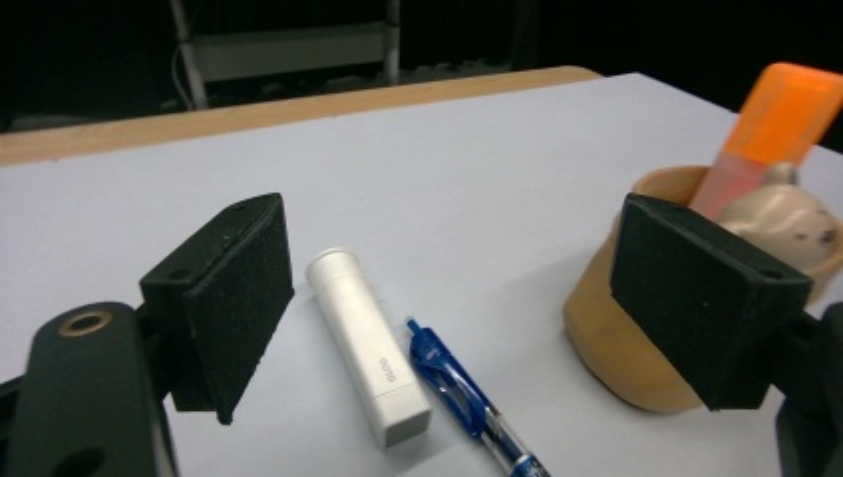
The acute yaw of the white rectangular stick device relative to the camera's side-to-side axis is 62°.
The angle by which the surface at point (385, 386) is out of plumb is 83°.
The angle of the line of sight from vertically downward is 51°.
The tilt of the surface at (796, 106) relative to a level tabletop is 73°.
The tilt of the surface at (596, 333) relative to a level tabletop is 80°.
